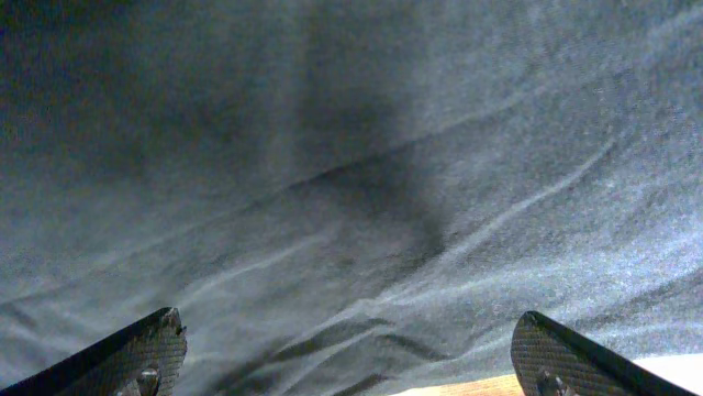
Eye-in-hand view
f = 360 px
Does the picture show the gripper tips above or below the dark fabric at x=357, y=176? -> The gripper tips appear below the dark fabric at x=357, y=176 in the picture.
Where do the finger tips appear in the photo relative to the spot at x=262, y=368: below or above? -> The finger tips appear above the spot at x=262, y=368 in the photo.
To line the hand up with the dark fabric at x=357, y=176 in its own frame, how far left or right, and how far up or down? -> It's 0.003 m right and 0.026 m up in the gripper's frame.
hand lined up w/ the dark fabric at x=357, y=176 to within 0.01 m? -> No
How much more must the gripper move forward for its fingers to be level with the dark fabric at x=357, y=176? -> 0.043 m along the approach axis.
